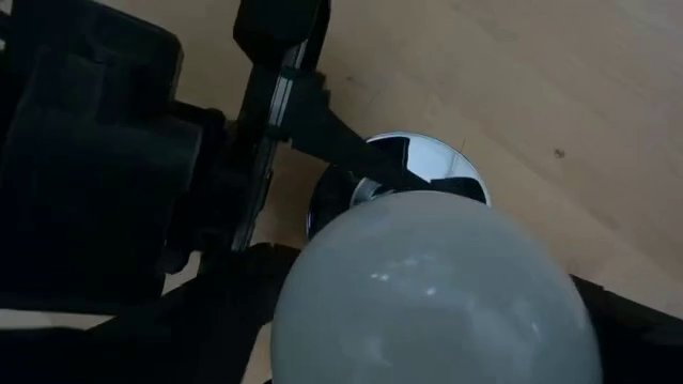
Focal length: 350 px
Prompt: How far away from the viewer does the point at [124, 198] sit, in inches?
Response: Somewhere near 3.0 in.

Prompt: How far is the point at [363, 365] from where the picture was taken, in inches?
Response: 2.6 in from the camera.

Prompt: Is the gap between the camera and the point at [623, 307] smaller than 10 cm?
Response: yes

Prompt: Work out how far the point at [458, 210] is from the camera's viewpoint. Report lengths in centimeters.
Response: Close to 7.4 cm.

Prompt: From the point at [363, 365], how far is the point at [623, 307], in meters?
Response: Approximately 0.053 m.

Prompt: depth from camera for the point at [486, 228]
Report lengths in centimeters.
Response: It's about 7.2 cm away.

